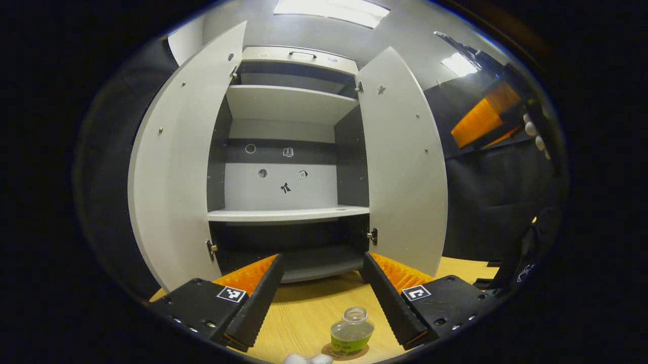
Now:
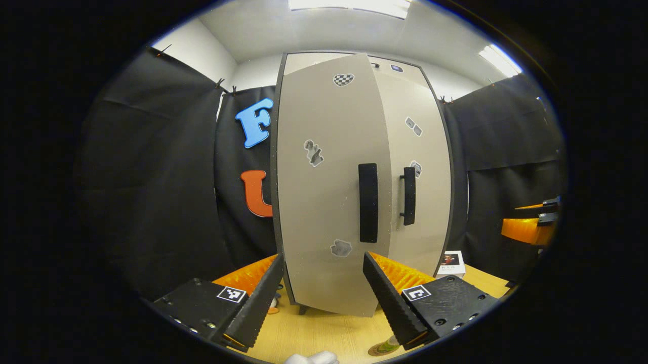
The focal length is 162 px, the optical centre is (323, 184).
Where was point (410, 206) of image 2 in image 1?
moved
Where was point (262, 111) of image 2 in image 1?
hidden
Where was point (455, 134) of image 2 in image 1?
hidden
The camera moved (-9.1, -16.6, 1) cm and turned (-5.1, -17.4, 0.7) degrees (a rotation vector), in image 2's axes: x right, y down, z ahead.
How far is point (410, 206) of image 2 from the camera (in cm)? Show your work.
In image 1: it moved, so can't triangulate
Estimated depth: about 24.9 cm
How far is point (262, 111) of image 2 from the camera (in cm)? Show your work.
In image 1: hidden, so can't triangulate
Estimated depth: about 95.5 cm
